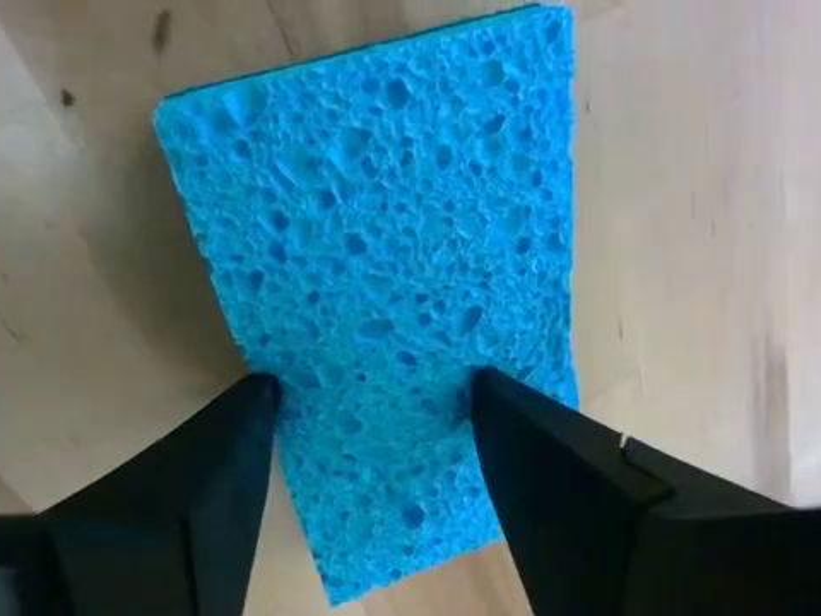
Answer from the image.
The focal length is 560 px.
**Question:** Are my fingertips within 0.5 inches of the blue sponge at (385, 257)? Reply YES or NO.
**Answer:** NO

